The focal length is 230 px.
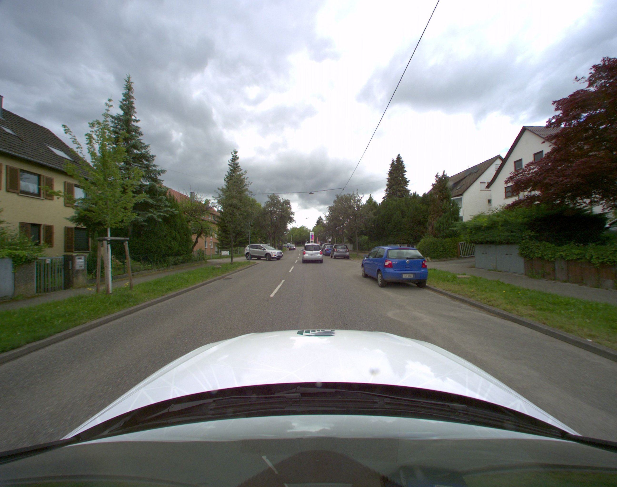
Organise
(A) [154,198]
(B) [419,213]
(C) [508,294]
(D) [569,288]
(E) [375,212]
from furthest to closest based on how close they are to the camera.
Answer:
(E) [375,212]
(B) [419,213]
(A) [154,198]
(D) [569,288]
(C) [508,294]

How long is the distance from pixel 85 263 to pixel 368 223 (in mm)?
22368

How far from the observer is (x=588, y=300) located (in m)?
4.90

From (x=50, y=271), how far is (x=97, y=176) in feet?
15.1

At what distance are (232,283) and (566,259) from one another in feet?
39.3

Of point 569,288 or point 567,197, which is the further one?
point 567,197

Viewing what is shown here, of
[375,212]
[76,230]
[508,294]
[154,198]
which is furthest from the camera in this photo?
[375,212]

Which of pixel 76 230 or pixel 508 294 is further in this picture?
pixel 76 230

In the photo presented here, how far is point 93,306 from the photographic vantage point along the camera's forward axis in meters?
5.53

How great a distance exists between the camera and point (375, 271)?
28.9 feet

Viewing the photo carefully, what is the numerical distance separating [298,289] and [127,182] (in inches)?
251

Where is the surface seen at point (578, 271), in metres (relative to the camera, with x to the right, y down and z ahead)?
(8.54, 0.93, 7.42)

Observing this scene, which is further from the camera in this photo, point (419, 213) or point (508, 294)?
point (419, 213)

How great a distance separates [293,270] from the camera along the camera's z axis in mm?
13458

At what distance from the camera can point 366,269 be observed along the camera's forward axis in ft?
33.4

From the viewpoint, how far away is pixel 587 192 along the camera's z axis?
6.87 meters

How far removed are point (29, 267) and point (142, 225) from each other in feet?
21.3

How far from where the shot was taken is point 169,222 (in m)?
14.6

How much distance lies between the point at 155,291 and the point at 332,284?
19.1 ft

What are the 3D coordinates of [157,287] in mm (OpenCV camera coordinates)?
(-5188, 1506, 7709)

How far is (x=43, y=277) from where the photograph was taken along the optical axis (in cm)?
774

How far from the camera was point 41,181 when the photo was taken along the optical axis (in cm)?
1324

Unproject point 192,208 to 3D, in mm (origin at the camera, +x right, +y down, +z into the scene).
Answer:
(-9326, -2597, 17945)
